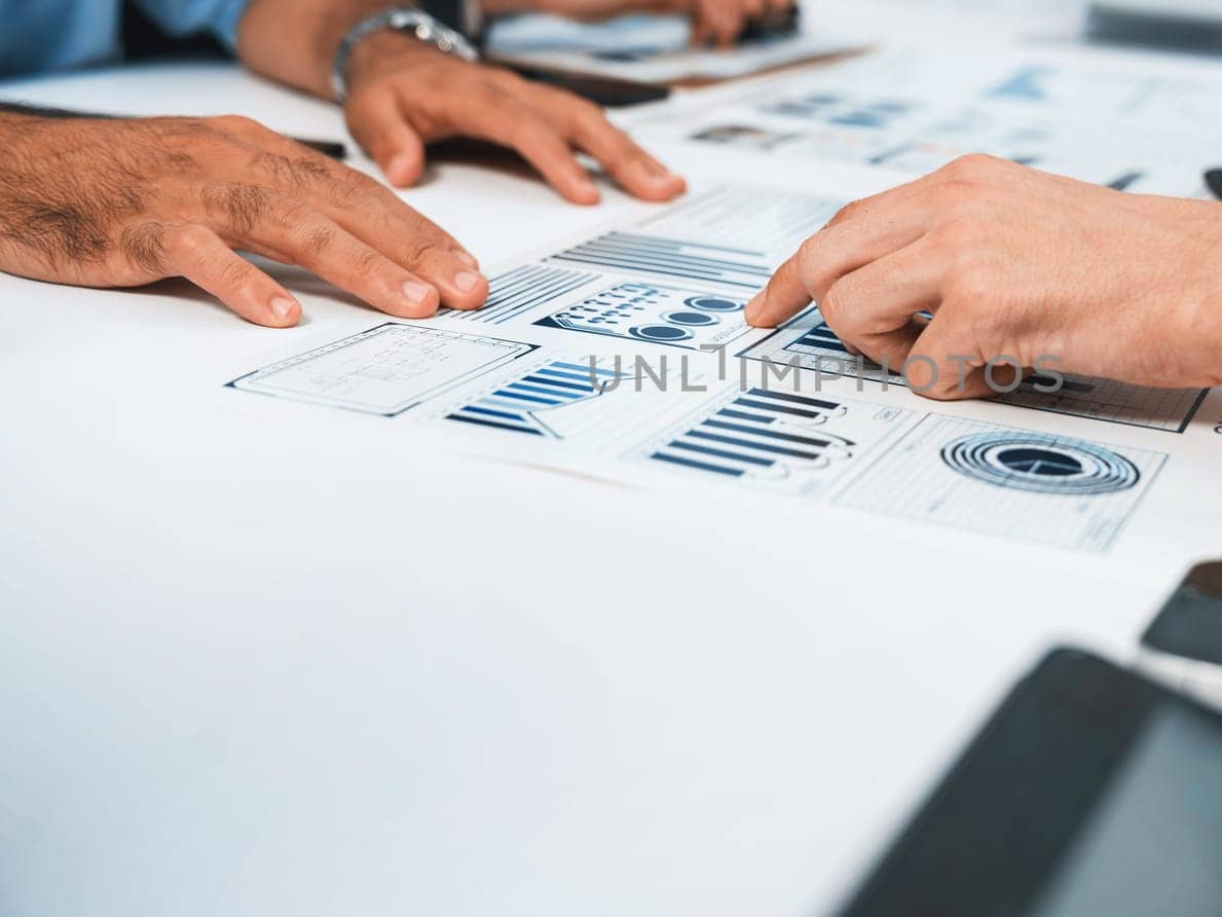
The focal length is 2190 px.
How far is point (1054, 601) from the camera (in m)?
0.639
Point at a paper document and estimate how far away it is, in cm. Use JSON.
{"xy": [775, 399], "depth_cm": 74.5}
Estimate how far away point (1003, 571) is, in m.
0.652
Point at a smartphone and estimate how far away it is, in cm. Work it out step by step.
Location: (594, 85)
Edges: (492, 62), (671, 95)
Size in pixels = √((671 − 492)² + (95 − 62)²) = 182 px
True size ≈ 9.6 cm
Distance from the camera = focal length × true size / size in pixels = 2190 × 9.6 / 182 = 115.5 cm
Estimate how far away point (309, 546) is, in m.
0.652
